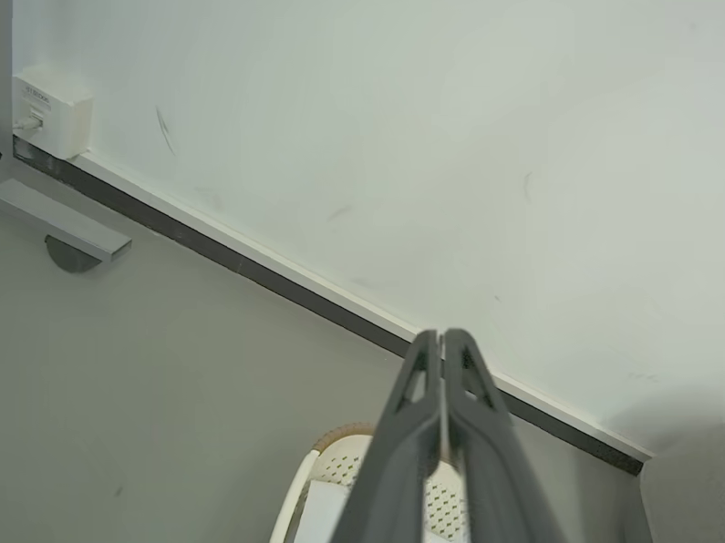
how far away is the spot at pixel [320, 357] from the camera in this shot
~70.9 cm
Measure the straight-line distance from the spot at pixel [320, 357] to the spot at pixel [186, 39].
~46.1 cm
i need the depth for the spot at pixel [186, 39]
~60.3 cm
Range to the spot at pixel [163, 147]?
~69.1 cm
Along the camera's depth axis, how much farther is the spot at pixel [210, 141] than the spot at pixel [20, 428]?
~18.4 cm
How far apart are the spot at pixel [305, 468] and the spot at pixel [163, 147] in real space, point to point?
~51.4 cm
